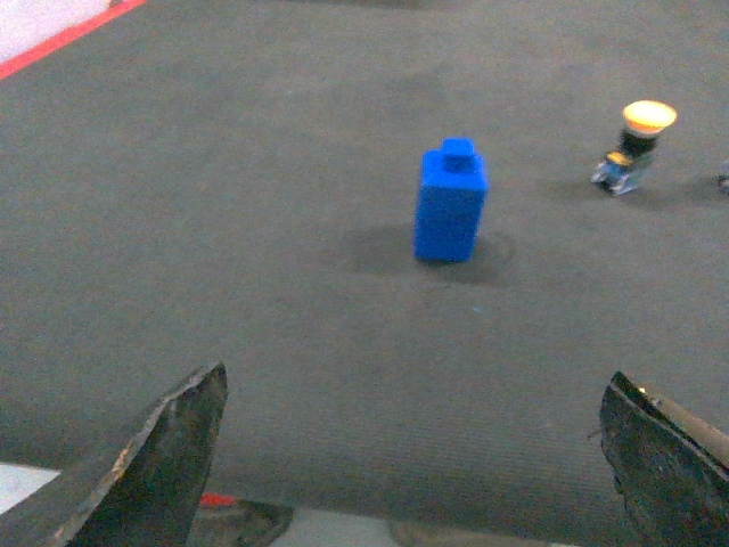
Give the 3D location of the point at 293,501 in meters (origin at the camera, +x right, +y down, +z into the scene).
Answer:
(-0.044, 0.119, 0.250)

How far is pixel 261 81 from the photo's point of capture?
617 millimetres

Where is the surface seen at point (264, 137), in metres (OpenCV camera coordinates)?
(-0.121, -0.162, 0.505)

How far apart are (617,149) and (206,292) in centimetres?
37.9

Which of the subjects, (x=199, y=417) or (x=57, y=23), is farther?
(x=57, y=23)

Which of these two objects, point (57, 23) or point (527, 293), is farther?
point (57, 23)

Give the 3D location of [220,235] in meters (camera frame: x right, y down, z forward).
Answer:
(-0.128, -0.041, 0.381)

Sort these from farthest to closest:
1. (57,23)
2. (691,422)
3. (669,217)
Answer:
(57,23) > (669,217) > (691,422)

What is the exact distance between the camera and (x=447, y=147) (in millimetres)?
320

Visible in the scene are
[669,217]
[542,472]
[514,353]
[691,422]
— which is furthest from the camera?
[669,217]

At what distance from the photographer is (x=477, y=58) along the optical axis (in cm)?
70.9

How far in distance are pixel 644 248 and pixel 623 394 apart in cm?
34.4

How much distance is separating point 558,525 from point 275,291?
0.758 feet

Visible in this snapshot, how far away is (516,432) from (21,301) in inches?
13.62

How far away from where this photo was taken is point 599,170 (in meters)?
0.442

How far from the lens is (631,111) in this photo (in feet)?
1.305

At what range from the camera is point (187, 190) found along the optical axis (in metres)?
0.427

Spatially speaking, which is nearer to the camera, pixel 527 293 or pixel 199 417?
pixel 199 417

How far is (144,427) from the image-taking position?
0.240 feet

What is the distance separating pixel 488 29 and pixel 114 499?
0.934 meters

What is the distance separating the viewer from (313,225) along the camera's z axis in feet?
1.294

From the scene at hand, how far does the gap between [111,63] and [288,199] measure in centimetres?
44.1

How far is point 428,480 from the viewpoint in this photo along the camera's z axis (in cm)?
25.0
